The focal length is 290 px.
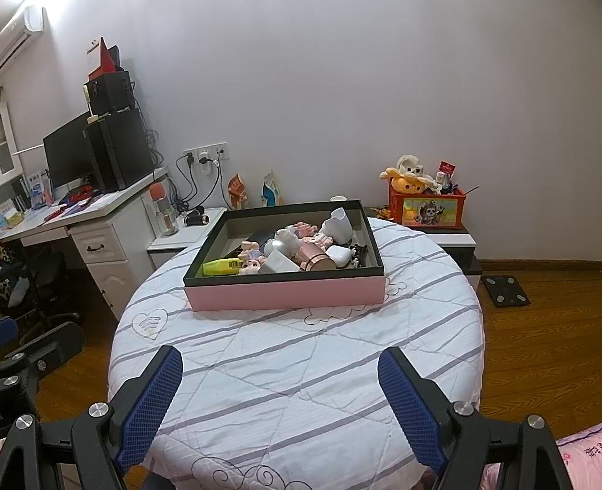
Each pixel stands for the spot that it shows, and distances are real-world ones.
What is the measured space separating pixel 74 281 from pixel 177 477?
7.814ft

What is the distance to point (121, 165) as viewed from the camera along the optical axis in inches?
44.36

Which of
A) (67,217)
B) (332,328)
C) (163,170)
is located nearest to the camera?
(332,328)

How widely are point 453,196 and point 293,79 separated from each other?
34.28 inches

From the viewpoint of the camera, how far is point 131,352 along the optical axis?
340 millimetres

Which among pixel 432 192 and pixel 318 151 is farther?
pixel 318 151

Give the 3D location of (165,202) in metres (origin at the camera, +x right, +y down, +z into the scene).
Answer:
(-0.630, -0.211, 1.251)

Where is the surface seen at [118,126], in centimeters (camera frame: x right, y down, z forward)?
(-83.0, -57.8, 107.7)

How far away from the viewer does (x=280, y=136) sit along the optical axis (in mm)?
1329

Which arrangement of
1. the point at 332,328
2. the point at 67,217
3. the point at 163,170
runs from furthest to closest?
the point at 163,170
the point at 67,217
the point at 332,328

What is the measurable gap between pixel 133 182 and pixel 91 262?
17.31 inches

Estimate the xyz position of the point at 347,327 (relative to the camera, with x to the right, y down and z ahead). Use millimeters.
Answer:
(60, 104, 355)

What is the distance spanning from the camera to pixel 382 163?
1340mm

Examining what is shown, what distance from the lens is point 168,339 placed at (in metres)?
0.360

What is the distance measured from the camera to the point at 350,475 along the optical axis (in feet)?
0.640

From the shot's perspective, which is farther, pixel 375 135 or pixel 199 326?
pixel 375 135

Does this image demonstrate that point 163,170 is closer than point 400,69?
No

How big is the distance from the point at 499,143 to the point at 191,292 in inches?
60.89

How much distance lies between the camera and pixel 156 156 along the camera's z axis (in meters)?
1.421

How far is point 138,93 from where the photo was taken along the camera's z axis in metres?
1.229

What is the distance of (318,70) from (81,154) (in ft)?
4.448

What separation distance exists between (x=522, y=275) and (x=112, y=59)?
2.560 meters

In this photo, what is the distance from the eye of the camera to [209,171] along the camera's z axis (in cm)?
143.4
